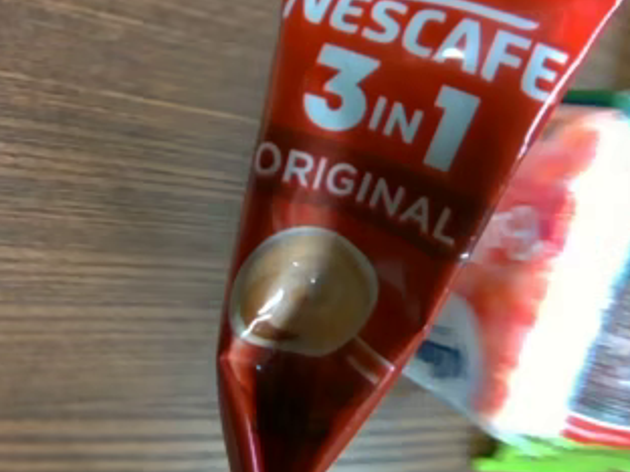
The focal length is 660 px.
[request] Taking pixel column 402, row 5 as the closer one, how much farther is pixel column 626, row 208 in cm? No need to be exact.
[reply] 6
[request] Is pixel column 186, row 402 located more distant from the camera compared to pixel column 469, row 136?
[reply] Yes
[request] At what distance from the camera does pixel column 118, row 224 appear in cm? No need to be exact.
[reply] 14
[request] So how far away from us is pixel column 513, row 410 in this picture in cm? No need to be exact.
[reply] 15
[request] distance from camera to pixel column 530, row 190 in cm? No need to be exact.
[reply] 15
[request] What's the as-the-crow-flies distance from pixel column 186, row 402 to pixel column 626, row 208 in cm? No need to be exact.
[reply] 11
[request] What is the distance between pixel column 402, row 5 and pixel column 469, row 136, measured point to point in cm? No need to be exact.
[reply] 2
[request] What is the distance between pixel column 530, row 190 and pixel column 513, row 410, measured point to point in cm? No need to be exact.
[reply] 5
